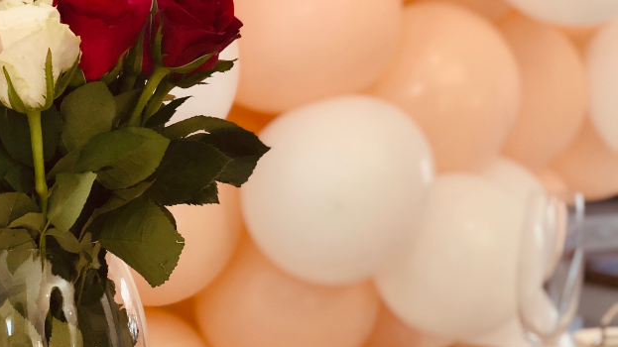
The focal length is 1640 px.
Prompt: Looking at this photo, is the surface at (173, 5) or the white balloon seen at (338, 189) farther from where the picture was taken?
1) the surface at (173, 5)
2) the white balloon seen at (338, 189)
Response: 2

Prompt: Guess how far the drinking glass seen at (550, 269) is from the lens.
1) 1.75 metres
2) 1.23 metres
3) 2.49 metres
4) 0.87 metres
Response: 1

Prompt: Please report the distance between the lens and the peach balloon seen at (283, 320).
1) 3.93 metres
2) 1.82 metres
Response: 2

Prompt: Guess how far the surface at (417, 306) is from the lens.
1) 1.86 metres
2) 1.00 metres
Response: 1

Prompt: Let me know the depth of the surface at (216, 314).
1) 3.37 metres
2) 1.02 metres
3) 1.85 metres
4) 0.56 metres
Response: 3

